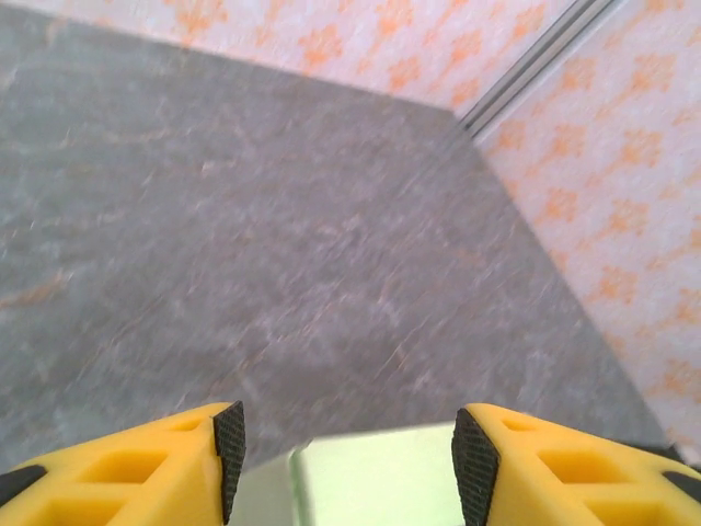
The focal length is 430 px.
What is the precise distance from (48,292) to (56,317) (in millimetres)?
16

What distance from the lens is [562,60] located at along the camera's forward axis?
0.630 metres

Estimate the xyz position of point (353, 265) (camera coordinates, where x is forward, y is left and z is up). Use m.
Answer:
(0.379, -0.007, -0.002)

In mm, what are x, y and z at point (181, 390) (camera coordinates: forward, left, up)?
(245, 94, -72)

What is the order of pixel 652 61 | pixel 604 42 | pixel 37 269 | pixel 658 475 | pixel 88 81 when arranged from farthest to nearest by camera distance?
pixel 604 42 → pixel 652 61 → pixel 88 81 → pixel 37 269 → pixel 658 475

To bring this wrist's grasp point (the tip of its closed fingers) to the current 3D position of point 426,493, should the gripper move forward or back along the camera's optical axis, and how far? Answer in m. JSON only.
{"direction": "forward", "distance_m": 0.082}

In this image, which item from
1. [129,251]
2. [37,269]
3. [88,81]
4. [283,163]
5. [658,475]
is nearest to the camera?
[658,475]

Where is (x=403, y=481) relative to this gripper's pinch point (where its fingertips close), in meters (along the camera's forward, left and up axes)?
(0.080, -0.022, -0.053)

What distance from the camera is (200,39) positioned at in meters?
0.421

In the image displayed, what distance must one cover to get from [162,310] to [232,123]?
20.4cm

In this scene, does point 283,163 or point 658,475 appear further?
point 283,163

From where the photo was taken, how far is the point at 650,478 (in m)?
0.061

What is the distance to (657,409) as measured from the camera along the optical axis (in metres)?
0.559

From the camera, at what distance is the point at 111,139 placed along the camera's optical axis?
0.310m

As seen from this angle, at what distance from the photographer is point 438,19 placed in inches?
20.67

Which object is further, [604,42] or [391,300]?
[604,42]

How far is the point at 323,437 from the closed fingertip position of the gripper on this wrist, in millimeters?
200

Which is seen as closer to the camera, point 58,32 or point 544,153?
point 58,32

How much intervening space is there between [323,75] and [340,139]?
0.110 meters

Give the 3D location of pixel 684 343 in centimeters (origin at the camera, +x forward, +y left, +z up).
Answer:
(53.9, -42.8, -10.0)

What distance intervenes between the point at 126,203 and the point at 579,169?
0.604 meters

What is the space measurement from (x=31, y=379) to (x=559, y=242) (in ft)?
2.176

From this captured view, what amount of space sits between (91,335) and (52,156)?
0.129 m

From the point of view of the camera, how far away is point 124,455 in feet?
0.229

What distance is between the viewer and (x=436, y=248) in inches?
18.35

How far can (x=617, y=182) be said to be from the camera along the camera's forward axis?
1.932 feet

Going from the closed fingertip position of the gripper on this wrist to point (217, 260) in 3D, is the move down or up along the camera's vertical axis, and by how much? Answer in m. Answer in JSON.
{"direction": "up", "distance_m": 0.037}
